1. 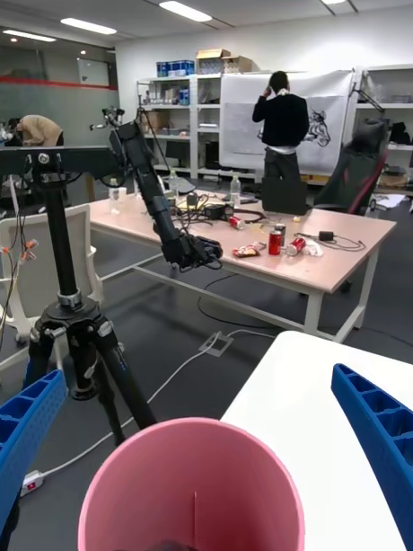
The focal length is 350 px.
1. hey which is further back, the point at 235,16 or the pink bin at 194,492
point at 235,16
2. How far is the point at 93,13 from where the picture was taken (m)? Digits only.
5.57
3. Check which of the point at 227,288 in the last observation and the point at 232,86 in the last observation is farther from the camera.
point at 232,86 in the last observation
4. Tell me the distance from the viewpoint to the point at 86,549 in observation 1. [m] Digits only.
0.24
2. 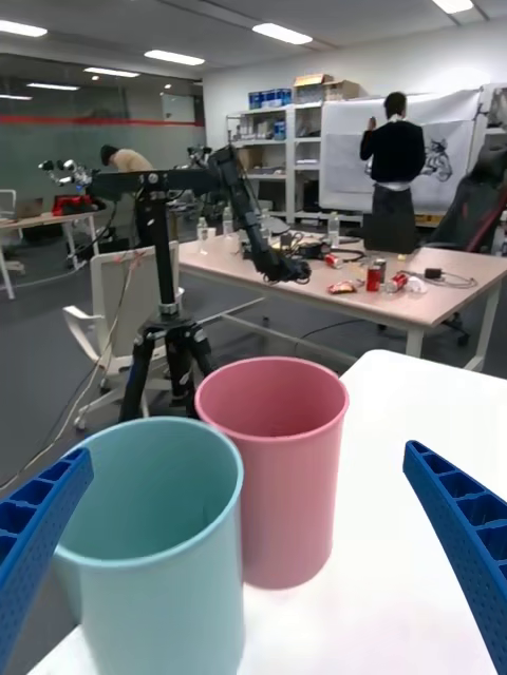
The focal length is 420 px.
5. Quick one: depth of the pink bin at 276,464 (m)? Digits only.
0.39
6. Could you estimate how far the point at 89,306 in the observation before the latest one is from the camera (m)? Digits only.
0.71
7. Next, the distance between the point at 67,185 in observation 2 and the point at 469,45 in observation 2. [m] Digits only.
5.66
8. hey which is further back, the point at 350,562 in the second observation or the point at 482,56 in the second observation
point at 482,56 in the second observation
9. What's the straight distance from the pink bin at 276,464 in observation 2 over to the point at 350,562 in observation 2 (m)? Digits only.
0.22
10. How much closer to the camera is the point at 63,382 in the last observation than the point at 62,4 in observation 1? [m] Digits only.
2.57
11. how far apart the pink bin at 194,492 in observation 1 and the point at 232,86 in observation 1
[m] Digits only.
6.40
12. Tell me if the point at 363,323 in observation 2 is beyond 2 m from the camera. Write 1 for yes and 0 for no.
1
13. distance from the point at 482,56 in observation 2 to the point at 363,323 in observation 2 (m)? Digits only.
4.73
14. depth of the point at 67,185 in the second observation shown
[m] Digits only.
5.40
